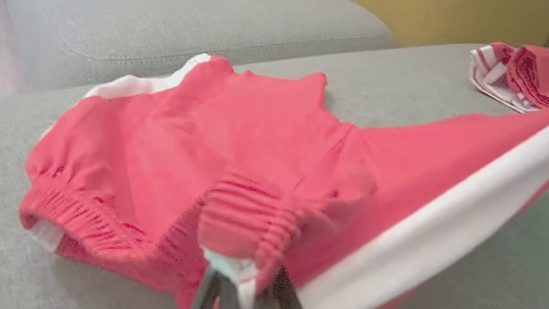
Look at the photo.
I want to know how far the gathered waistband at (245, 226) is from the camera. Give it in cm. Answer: Roughly 8.9 centimeters.
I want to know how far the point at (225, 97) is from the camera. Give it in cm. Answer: Roughly 36.3 centimeters.
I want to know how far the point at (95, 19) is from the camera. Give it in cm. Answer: Roughly 62.2 centimeters.
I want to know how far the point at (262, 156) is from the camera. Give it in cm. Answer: Roughly 28.8 centimeters.
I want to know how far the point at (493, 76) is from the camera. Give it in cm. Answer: Roughly 44.9 centimeters.
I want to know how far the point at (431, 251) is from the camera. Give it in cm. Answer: Roughly 12.3 centimeters.
